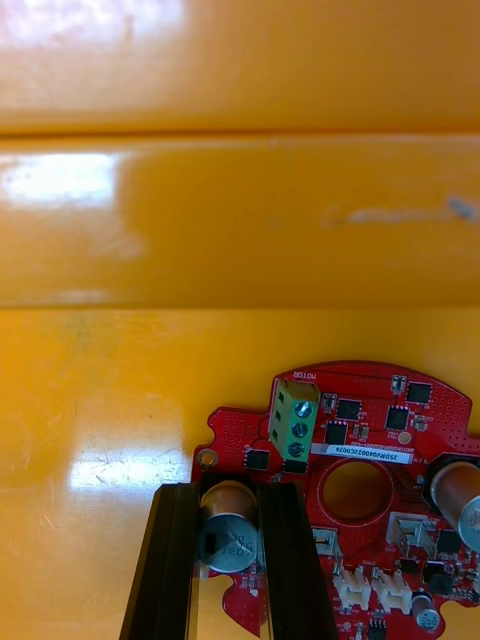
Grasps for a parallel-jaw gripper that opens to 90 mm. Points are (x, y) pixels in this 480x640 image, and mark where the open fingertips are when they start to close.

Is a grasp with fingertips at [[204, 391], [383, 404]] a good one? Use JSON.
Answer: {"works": true}

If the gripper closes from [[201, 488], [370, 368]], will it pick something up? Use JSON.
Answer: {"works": false, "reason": "blocked"}

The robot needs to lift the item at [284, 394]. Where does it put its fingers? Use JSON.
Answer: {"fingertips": [[232, 397], [349, 422]]}

